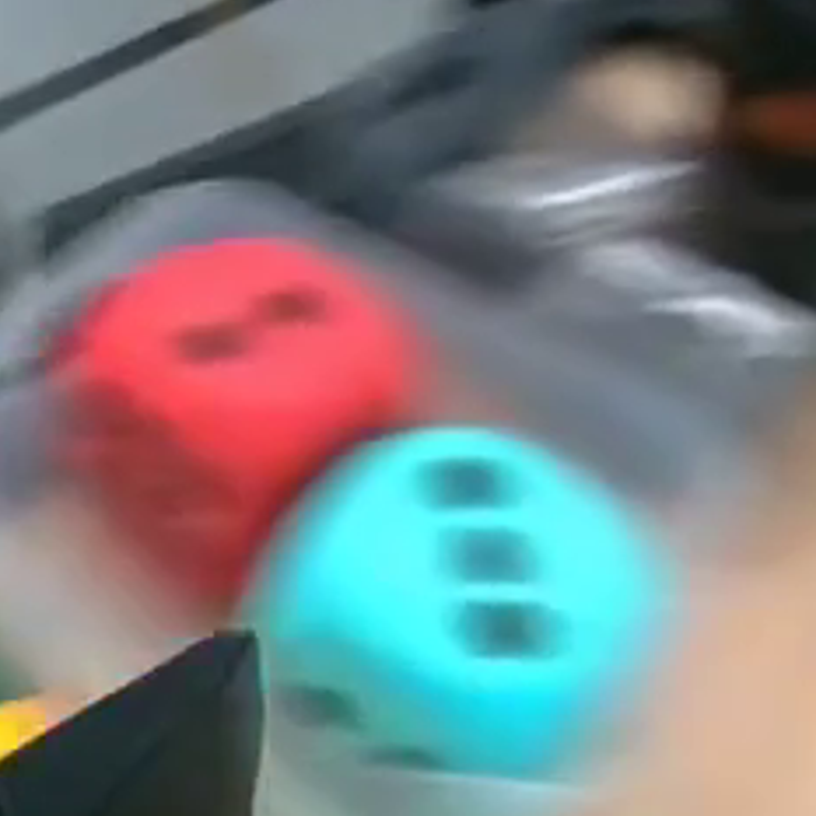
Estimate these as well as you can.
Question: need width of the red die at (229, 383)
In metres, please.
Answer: ~0.099 metres

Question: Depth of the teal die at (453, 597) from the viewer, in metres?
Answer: ~0.262 metres

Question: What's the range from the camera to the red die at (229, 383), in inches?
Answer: ~11.5 inches

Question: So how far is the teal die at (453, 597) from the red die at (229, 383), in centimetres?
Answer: ~8.3 centimetres

